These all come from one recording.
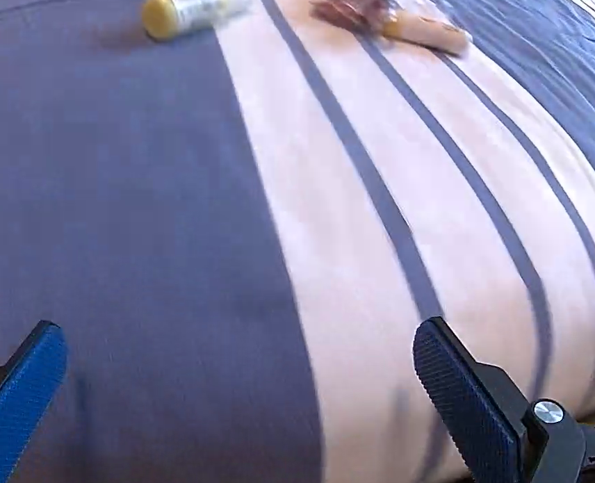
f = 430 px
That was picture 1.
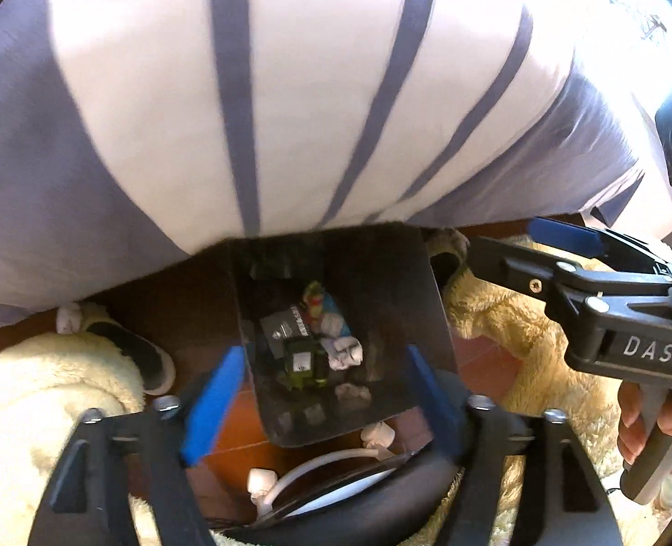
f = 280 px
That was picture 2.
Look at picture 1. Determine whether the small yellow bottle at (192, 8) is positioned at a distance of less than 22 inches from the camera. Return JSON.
{"estimate": true}
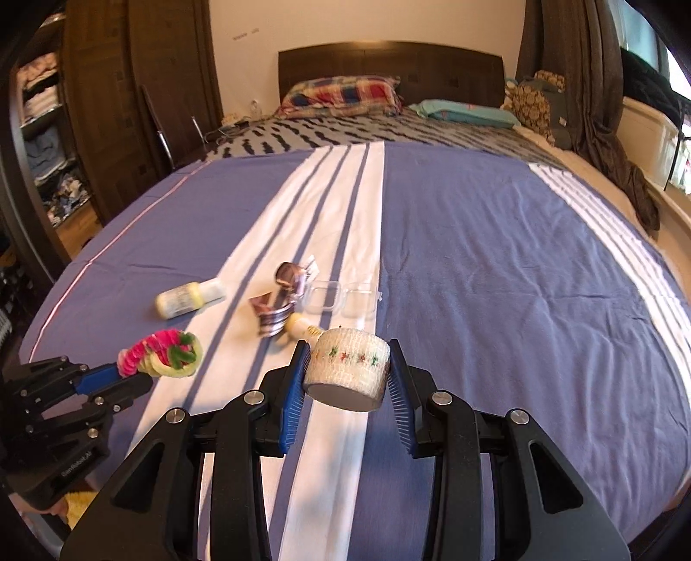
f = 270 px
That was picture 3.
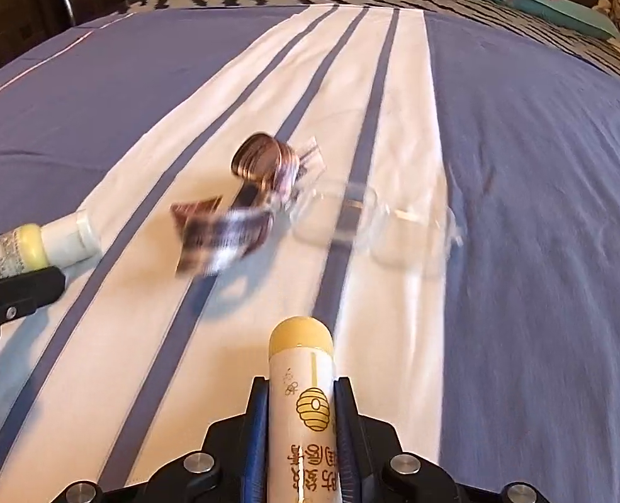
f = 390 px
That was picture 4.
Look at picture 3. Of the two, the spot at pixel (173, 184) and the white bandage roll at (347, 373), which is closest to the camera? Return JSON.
{"estimate": "white bandage roll at (347, 373)"}
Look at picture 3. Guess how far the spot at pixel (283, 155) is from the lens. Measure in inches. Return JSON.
{"estimate_in": 27.7}
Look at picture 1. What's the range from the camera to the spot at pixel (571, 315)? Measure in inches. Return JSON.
{"estimate_in": 6.5}
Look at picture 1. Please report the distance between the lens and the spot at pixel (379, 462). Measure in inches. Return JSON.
{"estimate_in": 5.8}
